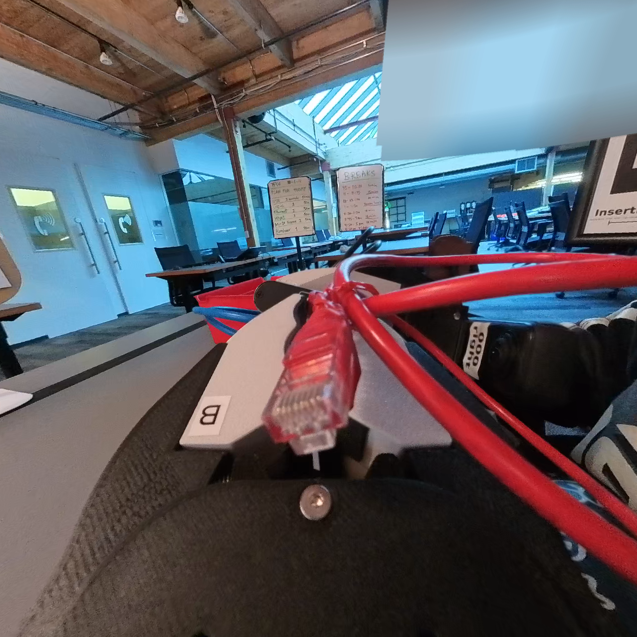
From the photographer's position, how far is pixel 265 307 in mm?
174

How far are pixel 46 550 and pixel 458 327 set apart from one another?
1.081ft

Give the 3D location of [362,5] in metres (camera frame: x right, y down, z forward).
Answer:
(0.521, -3.676, 3.141)

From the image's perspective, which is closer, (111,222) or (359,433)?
(359,433)

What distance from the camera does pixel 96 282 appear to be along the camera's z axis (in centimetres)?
422.9

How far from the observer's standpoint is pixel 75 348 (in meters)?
3.128

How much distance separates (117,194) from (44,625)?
6.000 metres

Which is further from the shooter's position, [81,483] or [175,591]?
[81,483]

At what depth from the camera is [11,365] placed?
1498 millimetres

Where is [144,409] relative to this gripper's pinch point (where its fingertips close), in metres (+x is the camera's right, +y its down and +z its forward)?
(-0.218, 0.125, 0.193)

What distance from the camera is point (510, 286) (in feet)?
0.205

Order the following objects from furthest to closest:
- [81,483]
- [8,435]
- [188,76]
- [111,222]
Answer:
[111,222] → [188,76] → [8,435] → [81,483]

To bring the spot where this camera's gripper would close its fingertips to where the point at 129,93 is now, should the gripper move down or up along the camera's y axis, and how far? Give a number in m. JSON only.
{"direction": "up", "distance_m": 3.462}

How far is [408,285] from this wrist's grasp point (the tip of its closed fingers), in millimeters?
91

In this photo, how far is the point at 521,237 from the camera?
157.96 inches

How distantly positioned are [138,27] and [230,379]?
15.466ft

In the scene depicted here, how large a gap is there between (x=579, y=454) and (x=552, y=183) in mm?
6667

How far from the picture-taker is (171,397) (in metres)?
0.075

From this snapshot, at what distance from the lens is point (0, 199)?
3.311 metres

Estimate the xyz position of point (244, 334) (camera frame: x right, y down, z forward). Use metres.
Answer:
(-0.028, 0.006, 0.100)

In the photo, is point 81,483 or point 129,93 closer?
point 81,483

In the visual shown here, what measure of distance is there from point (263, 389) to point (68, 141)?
19.231 feet

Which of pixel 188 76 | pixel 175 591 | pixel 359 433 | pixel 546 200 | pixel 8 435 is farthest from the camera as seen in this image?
pixel 546 200

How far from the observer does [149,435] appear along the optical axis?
0.065m

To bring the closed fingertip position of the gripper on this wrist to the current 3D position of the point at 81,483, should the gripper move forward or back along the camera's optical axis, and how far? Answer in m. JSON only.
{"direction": "forward", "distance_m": 0.089}

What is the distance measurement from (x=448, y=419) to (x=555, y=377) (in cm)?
11.0

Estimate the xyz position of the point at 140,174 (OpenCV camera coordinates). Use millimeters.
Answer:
(-3263, -2637, 4890)
